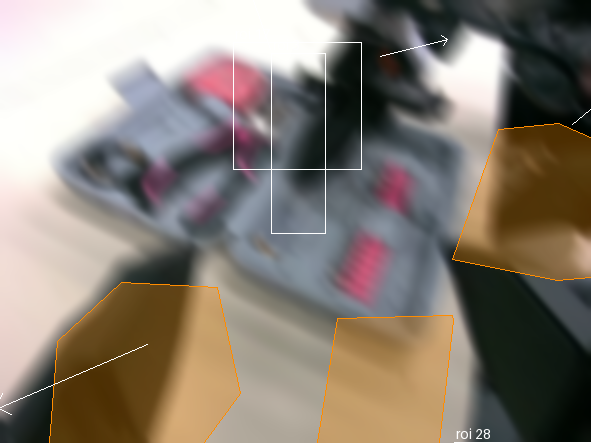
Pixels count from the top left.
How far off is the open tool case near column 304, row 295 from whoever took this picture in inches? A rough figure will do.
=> 7
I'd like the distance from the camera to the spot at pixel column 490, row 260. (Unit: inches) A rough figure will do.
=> 3
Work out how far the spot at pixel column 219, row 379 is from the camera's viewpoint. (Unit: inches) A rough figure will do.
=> 7
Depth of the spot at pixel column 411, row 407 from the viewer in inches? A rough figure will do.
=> 7
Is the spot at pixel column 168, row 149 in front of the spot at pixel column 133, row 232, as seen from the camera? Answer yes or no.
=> No
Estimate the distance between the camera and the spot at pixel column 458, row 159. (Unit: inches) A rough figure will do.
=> 11
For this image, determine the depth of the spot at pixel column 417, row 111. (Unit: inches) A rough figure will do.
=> 9
